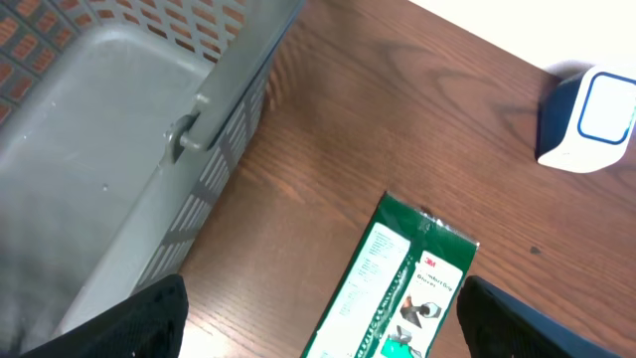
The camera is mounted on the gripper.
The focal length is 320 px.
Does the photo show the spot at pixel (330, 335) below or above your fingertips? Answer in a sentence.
The spot at pixel (330, 335) appears below the fingertips in the photo.

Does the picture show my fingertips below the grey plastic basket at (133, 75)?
Yes.

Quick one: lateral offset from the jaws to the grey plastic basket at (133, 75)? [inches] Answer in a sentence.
Measured sideways from the fingers, the position of the grey plastic basket at (133, 75) is 8.8 inches to the left.

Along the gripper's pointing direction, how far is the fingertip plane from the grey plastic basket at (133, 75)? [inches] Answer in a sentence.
The along-axis distance from the fingertips to the grey plastic basket at (133, 75) works out to 12.9 inches.

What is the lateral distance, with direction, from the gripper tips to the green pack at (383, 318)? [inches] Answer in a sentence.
Taken left-right from the claw, the green pack at (383, 318) is located 3.0 inches to the right.

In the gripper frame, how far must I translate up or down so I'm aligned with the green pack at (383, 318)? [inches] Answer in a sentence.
Viewed through the wrist-mounted camera, the green pack at (383, 318) is displaced vertically from the gripper's boresight by 9.6 inches down.

